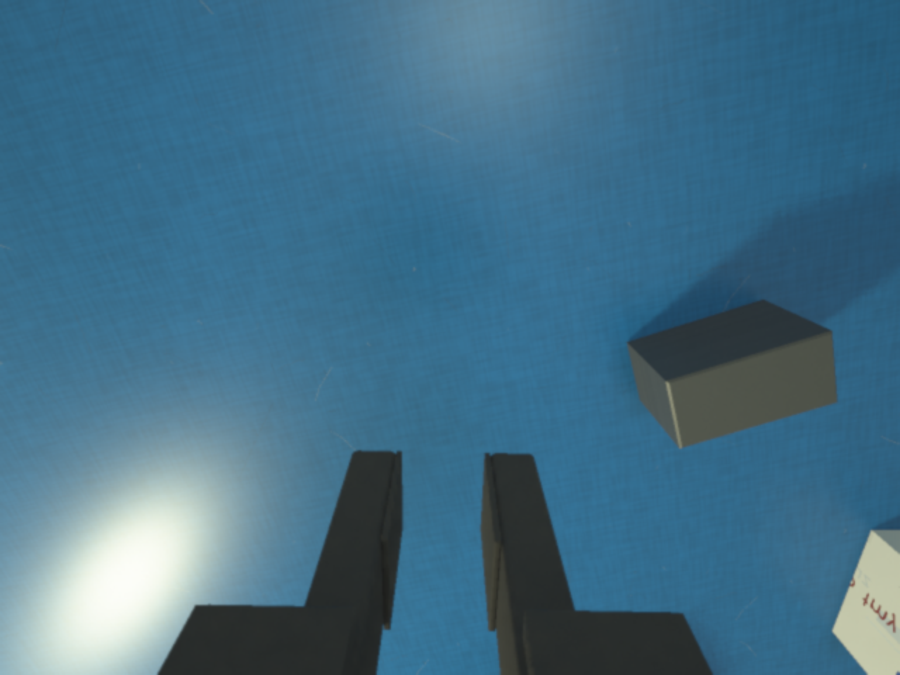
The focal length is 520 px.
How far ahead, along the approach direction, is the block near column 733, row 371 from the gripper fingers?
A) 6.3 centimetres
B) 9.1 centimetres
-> A)
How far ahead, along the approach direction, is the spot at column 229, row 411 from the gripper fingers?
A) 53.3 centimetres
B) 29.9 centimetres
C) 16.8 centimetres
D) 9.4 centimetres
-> D)
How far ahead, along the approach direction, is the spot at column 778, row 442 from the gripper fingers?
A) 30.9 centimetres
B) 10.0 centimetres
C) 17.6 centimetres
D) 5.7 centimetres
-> B)
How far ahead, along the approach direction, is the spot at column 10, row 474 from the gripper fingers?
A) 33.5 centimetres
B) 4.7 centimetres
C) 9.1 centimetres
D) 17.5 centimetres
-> C)
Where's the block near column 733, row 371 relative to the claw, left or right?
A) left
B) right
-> B)
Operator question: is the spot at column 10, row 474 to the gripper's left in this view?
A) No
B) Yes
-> B)
